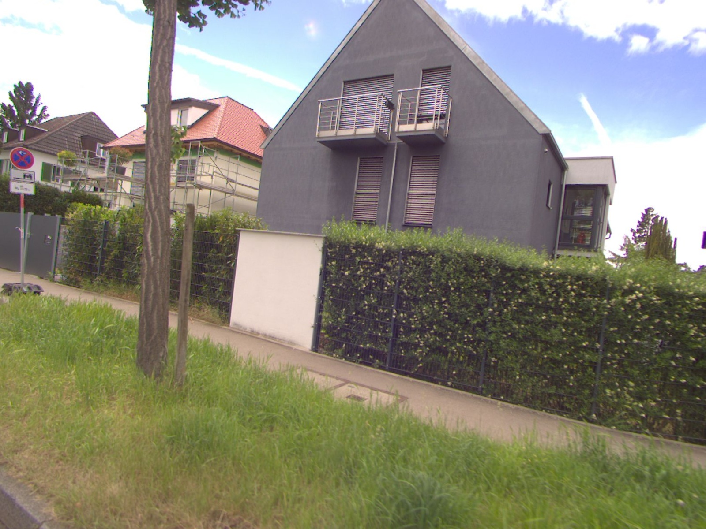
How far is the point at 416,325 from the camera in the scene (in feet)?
19.5

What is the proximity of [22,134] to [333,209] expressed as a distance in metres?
34.5

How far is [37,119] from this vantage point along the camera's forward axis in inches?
1707

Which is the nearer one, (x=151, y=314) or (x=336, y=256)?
(x=151, y=314)

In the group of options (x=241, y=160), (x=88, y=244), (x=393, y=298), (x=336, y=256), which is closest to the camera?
(x=393, y=298)

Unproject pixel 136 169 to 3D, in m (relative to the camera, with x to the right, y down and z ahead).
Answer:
(-11.96, -5.05, 24.69)

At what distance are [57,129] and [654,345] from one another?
41.5 m

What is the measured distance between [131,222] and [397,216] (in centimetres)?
798

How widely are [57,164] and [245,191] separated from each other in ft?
58.4

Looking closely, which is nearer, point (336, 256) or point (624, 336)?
point (624, 336)

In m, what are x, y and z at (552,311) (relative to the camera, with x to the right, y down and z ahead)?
(2.49, 0.57, 5.33)

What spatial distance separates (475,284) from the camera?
5639 millimetres

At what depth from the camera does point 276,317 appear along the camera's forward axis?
732cm

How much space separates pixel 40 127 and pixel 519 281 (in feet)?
151

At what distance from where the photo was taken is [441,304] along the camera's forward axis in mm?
5858

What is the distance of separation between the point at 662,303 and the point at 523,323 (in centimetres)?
157

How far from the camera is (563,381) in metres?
5.30

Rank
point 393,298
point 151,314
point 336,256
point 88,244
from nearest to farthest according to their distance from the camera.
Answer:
point 151,314 → point 393,298 → point 336,256 → point 88,244

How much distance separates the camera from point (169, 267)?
3.76 metres

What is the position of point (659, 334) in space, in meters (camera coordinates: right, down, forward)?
(3.66, 0.81, 5.05)

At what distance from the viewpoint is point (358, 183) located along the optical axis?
15753 millimetres

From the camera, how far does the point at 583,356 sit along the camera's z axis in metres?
5.11

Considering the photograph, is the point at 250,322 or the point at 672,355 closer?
the point at 672,355
